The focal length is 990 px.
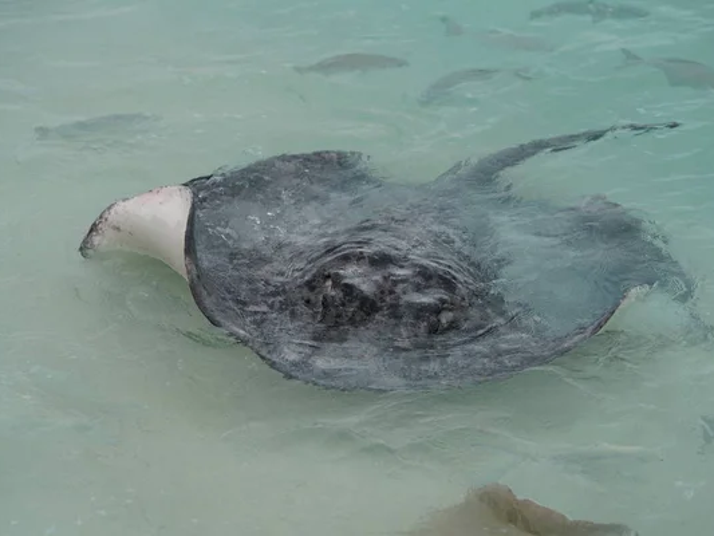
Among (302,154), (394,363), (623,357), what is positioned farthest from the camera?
(302,154)

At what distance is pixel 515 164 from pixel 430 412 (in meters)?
1.88

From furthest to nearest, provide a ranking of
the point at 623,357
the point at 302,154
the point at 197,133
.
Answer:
1. the point at 197,133
2. the point at 302,154
3. the point at 623,357

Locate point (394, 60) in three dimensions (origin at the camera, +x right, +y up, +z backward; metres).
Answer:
(0.29, 1.59, -7.60)

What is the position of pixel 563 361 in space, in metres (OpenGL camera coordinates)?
(0.96, -0.43, -4.59)

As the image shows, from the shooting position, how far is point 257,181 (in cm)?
549

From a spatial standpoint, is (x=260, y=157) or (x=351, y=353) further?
(x=260, y=157)

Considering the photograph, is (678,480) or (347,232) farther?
(347,232)

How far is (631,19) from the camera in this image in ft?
27.9

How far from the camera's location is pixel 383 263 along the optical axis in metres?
4.37

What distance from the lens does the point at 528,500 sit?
3816 millimetres

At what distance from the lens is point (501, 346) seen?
13.3ft

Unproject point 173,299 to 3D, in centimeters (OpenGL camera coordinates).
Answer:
(-92, -16, -497)

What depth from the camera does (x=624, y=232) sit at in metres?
5.28

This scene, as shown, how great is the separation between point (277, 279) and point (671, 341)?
76.8 inches

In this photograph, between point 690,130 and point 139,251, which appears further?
point 690,130

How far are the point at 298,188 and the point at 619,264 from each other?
1790 mm

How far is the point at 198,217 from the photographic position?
16.3 ft

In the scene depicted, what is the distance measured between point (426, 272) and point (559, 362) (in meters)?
0.79

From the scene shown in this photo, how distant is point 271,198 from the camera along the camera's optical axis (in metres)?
5.37

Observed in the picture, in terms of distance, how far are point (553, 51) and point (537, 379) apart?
13.6 feet

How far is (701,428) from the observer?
14.4 ft

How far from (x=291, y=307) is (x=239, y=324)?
27 cm
